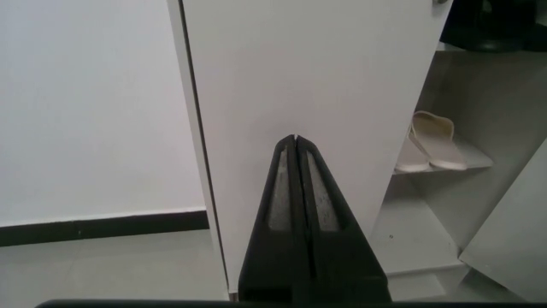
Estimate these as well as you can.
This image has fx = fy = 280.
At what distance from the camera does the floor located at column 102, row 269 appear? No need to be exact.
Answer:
673 millimetres
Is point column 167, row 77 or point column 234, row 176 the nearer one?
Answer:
Point column 234, row 176
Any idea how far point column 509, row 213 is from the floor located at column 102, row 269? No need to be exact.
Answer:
844 millimetres
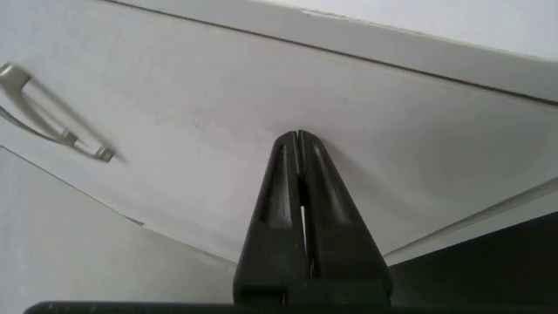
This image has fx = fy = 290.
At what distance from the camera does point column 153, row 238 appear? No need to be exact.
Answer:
903 millimetres
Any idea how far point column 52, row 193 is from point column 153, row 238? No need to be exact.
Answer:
382 millimetres
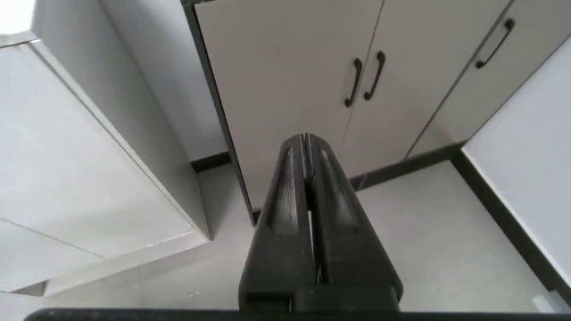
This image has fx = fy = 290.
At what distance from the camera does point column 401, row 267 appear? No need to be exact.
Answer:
1312 millimetres
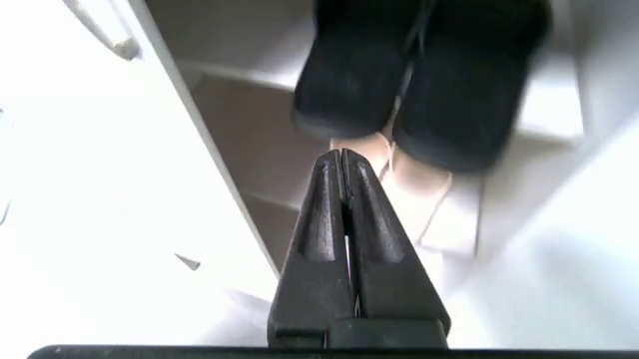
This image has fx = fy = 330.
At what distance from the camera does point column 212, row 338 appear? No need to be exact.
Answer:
801 millimetres
